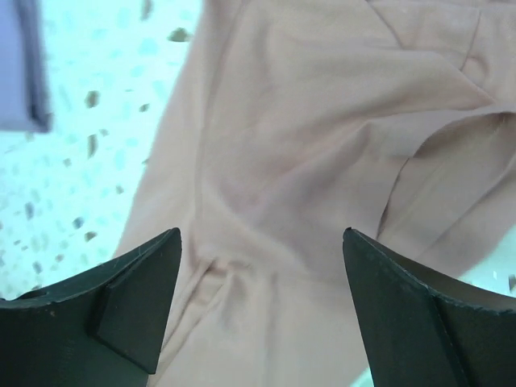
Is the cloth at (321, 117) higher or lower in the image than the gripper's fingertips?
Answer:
higher
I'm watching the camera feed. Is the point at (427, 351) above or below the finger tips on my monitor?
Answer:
below
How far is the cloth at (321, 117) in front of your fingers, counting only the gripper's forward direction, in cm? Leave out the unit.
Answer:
9.5
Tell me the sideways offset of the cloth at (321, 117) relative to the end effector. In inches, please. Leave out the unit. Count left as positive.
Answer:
-1.5
